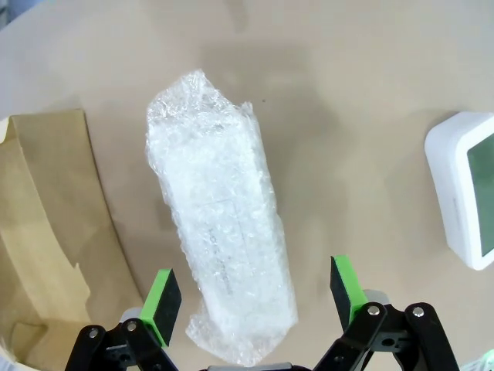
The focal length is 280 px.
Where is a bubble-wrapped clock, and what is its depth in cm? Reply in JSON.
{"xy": [220, 247], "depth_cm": 15.1}
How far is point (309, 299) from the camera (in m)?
0.253
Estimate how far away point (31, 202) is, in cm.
22.9
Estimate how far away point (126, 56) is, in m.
0.195
